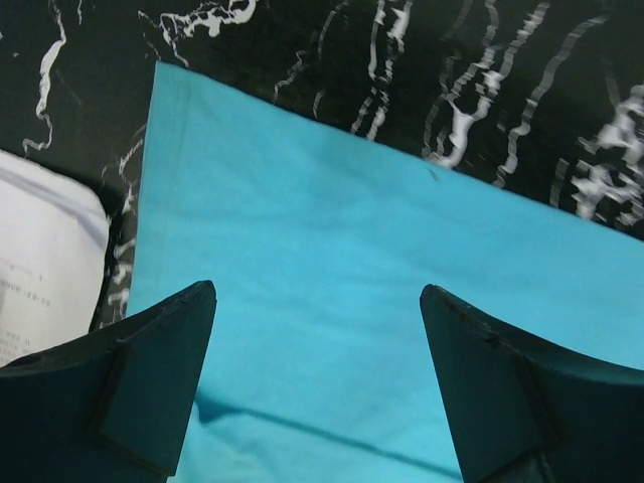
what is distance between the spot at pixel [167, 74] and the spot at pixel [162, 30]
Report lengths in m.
0.025
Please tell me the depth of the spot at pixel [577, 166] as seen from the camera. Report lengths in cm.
25.2
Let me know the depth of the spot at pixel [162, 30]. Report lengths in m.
0.231
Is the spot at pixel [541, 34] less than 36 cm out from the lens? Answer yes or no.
yes
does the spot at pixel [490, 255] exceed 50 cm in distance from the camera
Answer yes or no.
no
